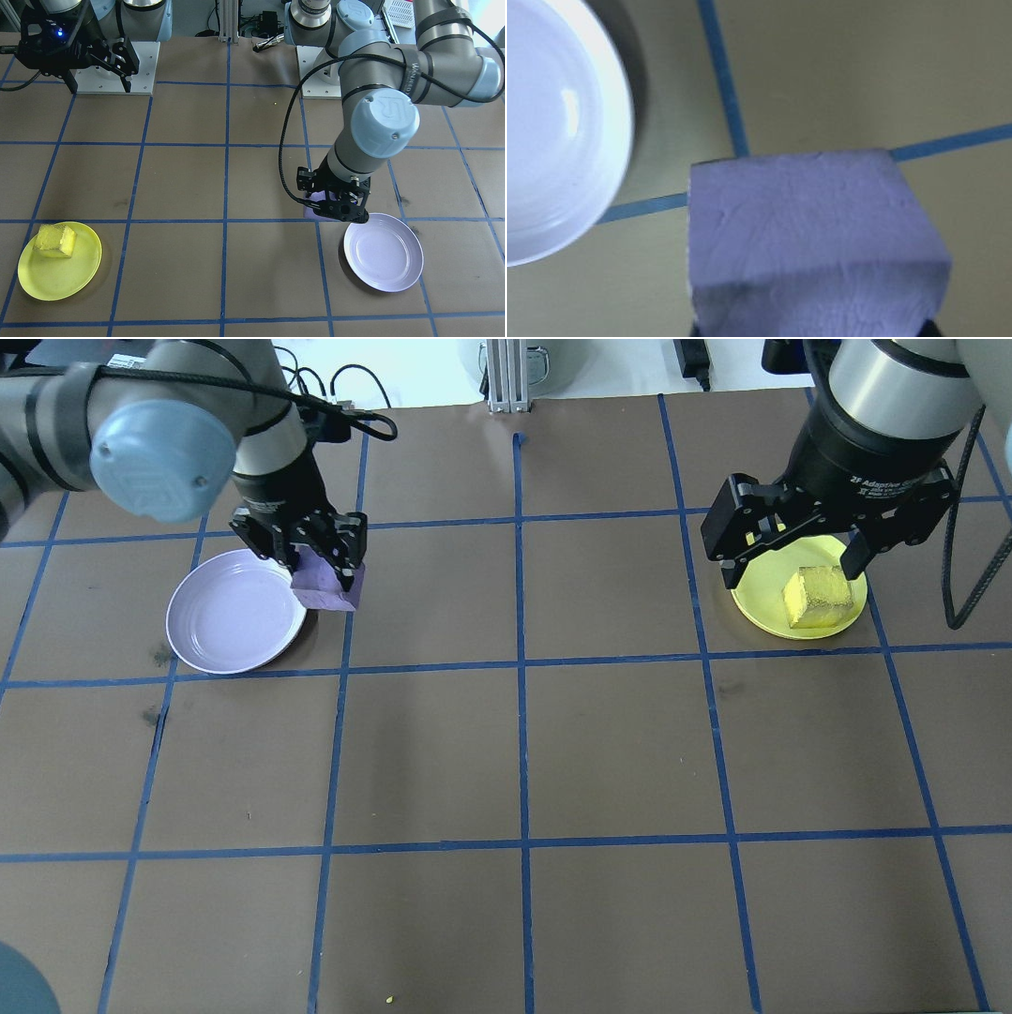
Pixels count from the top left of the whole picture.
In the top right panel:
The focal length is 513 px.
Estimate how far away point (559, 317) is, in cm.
35.9
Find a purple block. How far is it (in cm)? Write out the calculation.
Location: (812, 272)
Edges: (689, 274), (949, 274)
Size in pixels = 949 - 689 = 260 px
Real size ≈ 6.4 cm
Depth = focal length * real size / size in pixels = 513 * 6.4 / 260 = 12.6 cm
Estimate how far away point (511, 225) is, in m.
0.33
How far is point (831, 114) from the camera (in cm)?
32.6
